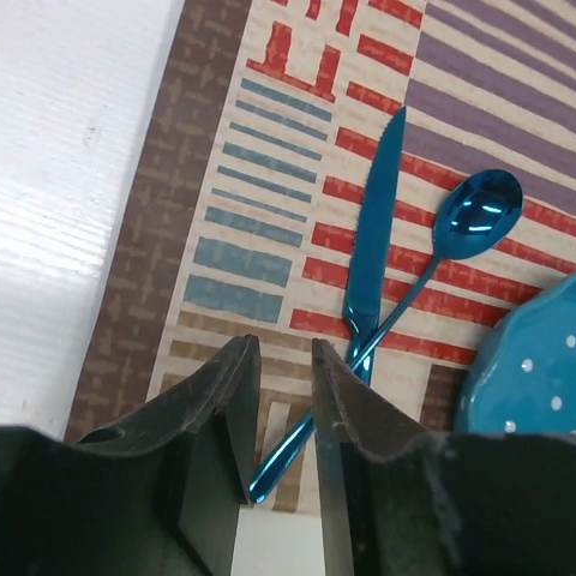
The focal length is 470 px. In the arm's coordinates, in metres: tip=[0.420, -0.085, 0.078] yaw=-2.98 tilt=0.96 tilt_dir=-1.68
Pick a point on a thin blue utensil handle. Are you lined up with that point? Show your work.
Thin blue utensil handle: pixel (285, 453)
Going straight down, the gripper lands at: (217, 339)
Error right in the image: about 0.030 m
Error up in the image: about -0.053 m
Image right, in the arm's axes = (cos(yaw), sin(yaw)) = (cos(-2.98), sin(-2.98)) = (-0.987, -0.161)
Image up, in the arm's axes = (-sin(yaw), cos(yaw)) = (0.161, -0.987)
Move = error right * image right + error up * image up = 0.030 * (-0.987, -0.161) + (-0.053) * (0.161, -0.987) = (-0.038, 0.047) m
Target = tip + move = (0.420, -0.085) + (-0.038, 0.047) = (0.382, -0.038) m
Length of the move = sqrt((-0.038)^2 + 0.047^2) = 0.060 m
Lined up (within 0.02 m)? 0.060 >= 0.02, so no
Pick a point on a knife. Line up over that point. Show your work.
Knife: pixel (376, 216)
Going straight down, the gripper lands at: (217, 339)
Error right in the image: about 0.080 m
Error up in the image: about 0.062 m
Image right, in the arm's axes = (cos(yaw), sin(yaw)) = (cos(-2.98), sin(-2.98)) = (-0.987, -0.161)
Image up, in the arm's axes = (-sin(yaw), cos(yaw)) = (0.161, -0.987)
Move = error right * image right + error up * image up = 0.080 * (-0.987, -0.161) + 0.062 * (0.161, -0.987) = (-0.069, -0.074) m
Target = tip + move = (0.420, -0.085) + (-0.069, -0.074) = (0.351, -0.159) m
Length of the move = sqrt((-0.069)^2 + (-0.074)^2) = 0.101 m
Lined up to begin with (within 0.02 m)? 0.101 >= 0.02, so no
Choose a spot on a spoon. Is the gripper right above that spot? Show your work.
Spoon: pixel (479, 213)
Going straight down, the gripper lands at: (217, 339)
Error right in the image: about 0.130 m
Error up in the image: about 0.065 m
Image right, in the arm's axes = (cos(yaw), sin(yaw)) = (cos(-2.98), sin(-2.98)) = (-0.987, -0.161)
Image up, in the arm's axes = (-sin(yaw), cos(yaw)) = (0.161, -0.987)
Move = error right * image right + error up * image up = 0.130 * (-0.987, -0.161) + 0.065 * (0.161, -0.987) = (-0.118, -0.085) m
Target = tip + move = (0.420, -0.085) + (-0.118, -0.085) = (0.302, -0.170) m
Length of the move = sqrt((-0.118)^2 + (-0.085)^2) = 0.145 m
Lined up (within 0.02 m)? 0.145 >= 0.02, so no
